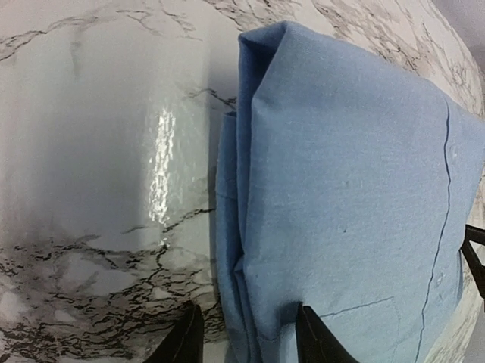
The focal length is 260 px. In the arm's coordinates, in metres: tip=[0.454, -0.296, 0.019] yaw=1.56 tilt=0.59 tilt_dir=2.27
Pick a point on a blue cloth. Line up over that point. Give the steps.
Blue cloth: at (371, 219)
Where the gripper would land: (242, 312)
Error right in the picture: about 0.070 m
Error up in the picture: about 0.034 m
Picture right, in the arm's axes = (cos(yaw), sin(yaw)) = (cos(1.56), sin(1.56)) = (0.011, 1.000)
Picture up, in the arm's axes = (-sin(yaw), cos(yaw)) = (-1.000, 0.011)
Move = error right * picture right + error up * picture up = 0.070 * (0.011, 1.000) + 0.034 * (-1.000, 0.011) = (-0.033, 0.070) m
Target = tip + move = (0.454, -0.296) + (-0.033, 0.070) = (0.421, -0.226) m
Length of the move = sqrt((-0.033)^2 + 0.070^2) = 0.077 m
Already lined up (within 0.02 m)? 0.077 >= 0.02, so no
